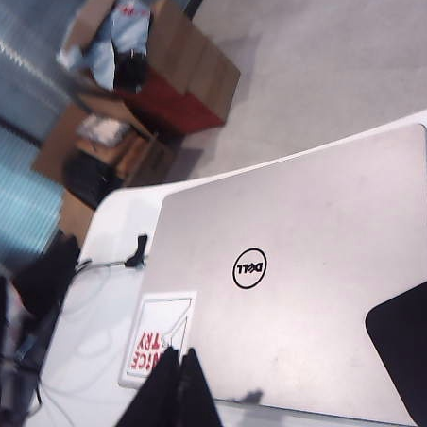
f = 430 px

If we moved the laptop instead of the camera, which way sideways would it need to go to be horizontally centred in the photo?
Left

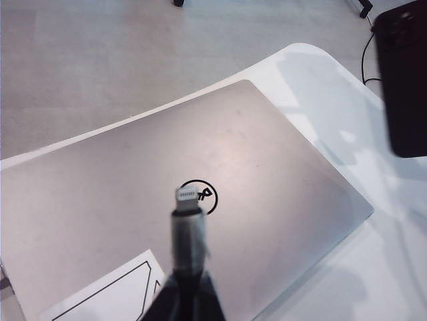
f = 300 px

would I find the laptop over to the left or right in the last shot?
Left

